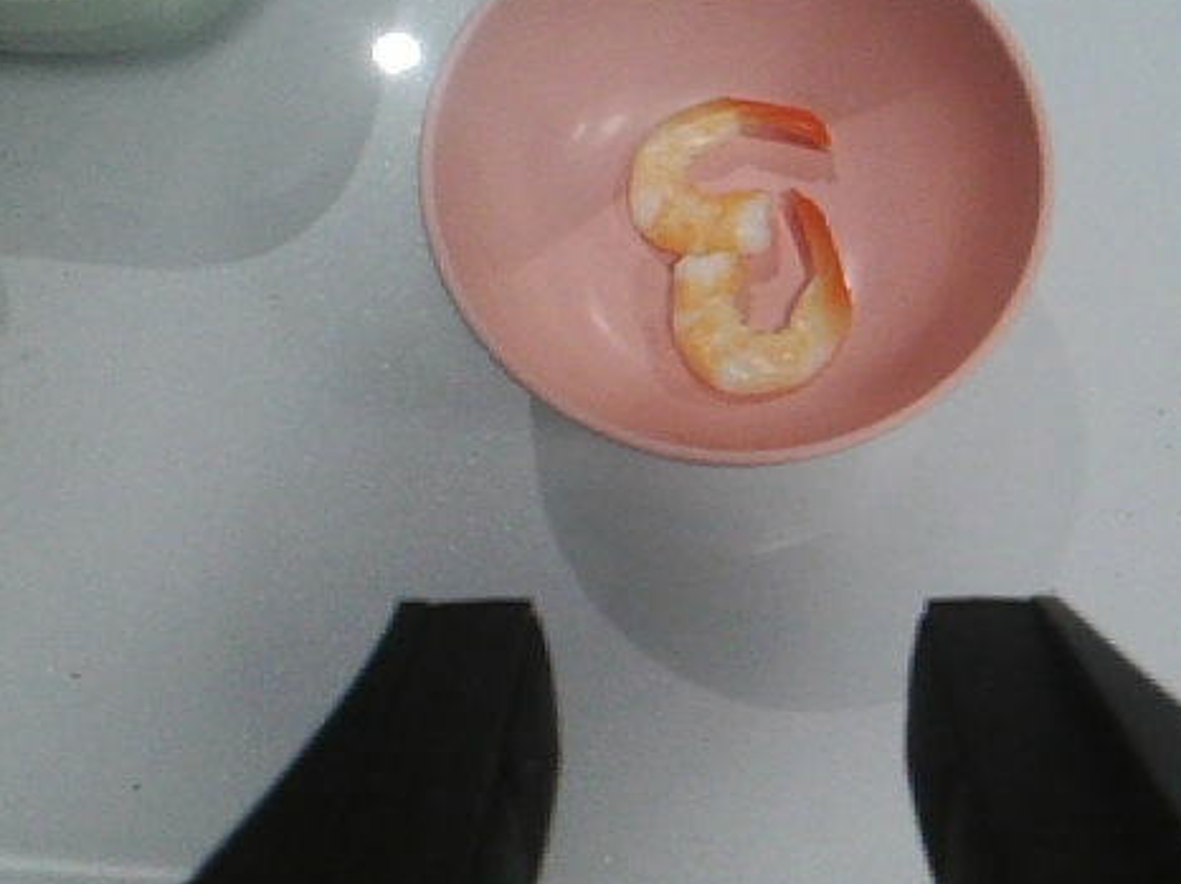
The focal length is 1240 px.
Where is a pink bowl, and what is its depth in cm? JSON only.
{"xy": [677, 1], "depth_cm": 30.4}
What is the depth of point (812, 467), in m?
0.309
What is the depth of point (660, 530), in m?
0.303
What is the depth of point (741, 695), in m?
0.292
